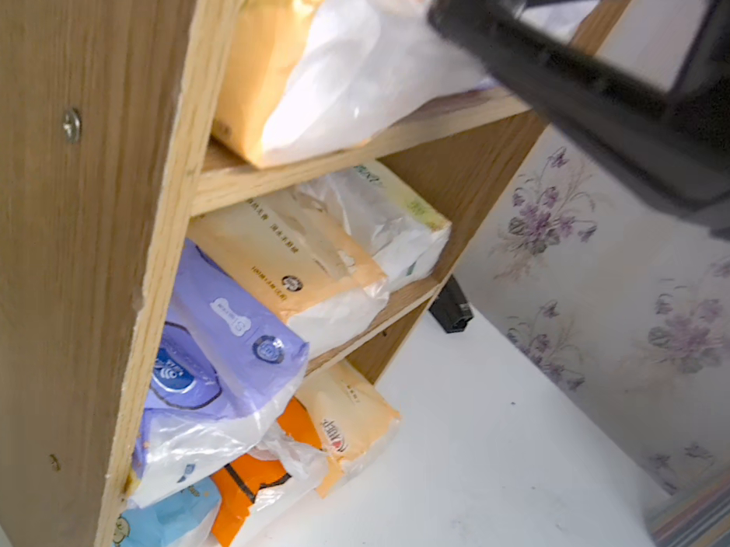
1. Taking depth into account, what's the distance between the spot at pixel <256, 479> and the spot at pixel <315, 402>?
Approx. 107 mm.
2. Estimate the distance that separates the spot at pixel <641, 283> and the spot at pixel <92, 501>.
Approx. 713 mm.
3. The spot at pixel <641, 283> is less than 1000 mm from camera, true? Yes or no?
Yes.
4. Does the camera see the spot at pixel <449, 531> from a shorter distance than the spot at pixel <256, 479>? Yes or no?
No.
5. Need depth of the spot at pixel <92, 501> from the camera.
Approx. 189 mm.
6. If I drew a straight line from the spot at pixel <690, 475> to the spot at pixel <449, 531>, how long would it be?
Approx. 390 mm.
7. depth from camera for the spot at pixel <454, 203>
Approx. 418 mm.
